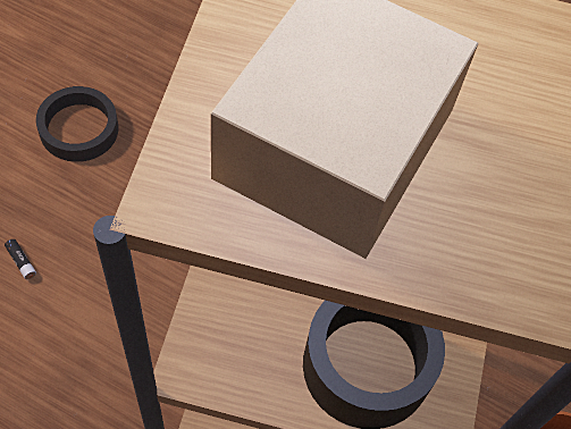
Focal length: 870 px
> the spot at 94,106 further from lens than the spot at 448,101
yep
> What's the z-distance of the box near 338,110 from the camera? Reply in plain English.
0.412 meters.
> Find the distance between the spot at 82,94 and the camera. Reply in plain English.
Estimated at 1.100 meters.
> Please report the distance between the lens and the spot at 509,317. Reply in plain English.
Estimated at 0.428 meters.
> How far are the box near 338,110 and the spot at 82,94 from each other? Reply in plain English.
It's about 0.748 meters.
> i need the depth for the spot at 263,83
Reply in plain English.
It's about 0.417 meters away.
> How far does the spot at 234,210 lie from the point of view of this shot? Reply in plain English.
0.448 meters.
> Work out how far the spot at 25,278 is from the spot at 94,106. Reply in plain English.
My estimate is 0.251 meters.
